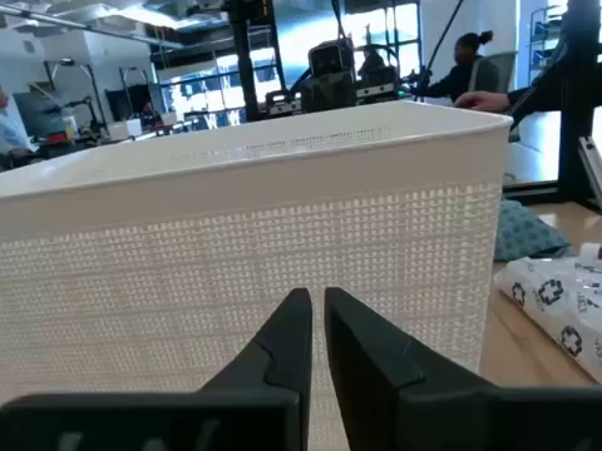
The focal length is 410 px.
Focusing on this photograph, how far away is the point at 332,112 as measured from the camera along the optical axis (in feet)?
1.458

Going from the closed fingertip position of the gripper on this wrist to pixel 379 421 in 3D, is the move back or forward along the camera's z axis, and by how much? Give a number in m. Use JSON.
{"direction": "back", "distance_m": 0.044}

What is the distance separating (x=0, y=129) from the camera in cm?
330.2

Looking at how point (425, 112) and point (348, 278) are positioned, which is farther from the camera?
point (425, 112)

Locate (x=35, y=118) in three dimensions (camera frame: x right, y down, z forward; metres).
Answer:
(-2.302, -0.932, 3.360)

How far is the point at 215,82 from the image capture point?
13.756ft

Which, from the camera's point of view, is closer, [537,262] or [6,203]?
[6,203]

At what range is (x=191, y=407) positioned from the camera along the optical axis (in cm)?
3.4

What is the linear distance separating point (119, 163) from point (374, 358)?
45.8cm

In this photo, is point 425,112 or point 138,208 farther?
point 425,112

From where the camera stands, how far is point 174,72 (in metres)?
4.334

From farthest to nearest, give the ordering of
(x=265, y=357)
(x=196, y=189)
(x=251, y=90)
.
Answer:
(x=251, y=90)
(x=196, y=189)
(x=265, y=357)

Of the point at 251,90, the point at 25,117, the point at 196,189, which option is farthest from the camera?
the point at 25,117

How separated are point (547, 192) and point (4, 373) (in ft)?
2.547

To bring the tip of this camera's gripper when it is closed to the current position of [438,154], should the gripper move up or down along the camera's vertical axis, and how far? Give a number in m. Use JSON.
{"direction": "up", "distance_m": 0.051}

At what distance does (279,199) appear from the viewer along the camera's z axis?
0.189 m

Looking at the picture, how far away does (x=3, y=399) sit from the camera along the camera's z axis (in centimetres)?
25.3

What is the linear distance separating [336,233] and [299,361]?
13.1 centimetres

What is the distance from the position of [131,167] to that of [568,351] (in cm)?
46.4

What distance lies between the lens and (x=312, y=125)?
1.464ft

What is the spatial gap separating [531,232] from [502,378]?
0.786 ft

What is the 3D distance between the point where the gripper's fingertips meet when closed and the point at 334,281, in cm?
9.7

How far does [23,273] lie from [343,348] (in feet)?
0.675

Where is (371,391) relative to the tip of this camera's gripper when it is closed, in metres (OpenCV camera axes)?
(0.009, 0.008, -0.041)

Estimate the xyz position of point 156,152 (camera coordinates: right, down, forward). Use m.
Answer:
(-0.168, -0.085, 0.460)

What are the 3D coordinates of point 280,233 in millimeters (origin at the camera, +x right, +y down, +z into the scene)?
(-10, 4, 196)

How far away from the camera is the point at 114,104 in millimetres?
3788
